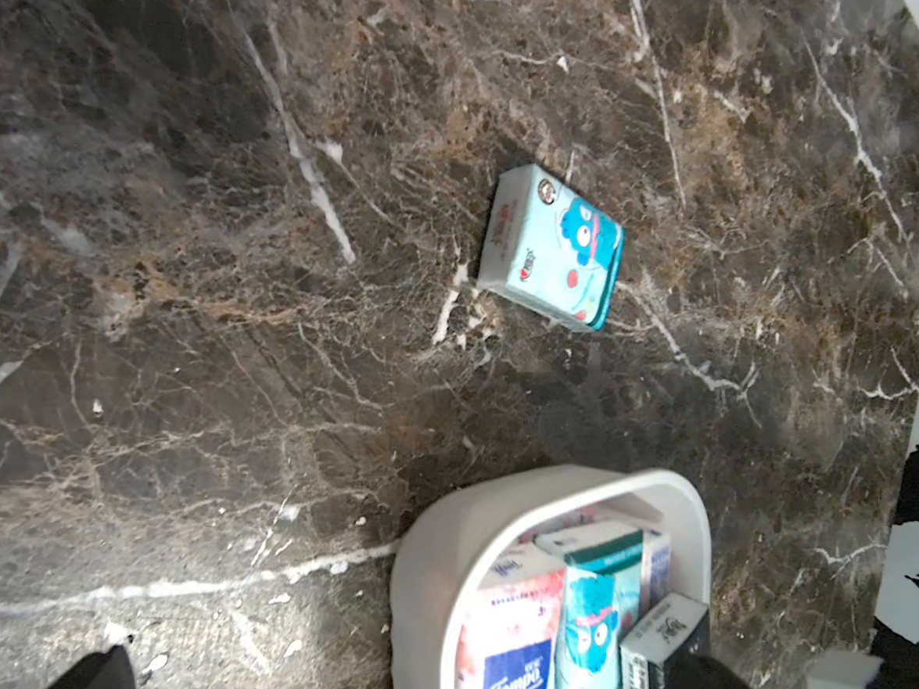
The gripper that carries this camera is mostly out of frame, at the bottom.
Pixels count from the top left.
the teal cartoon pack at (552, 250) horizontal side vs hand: right
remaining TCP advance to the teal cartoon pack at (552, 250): 7 inches
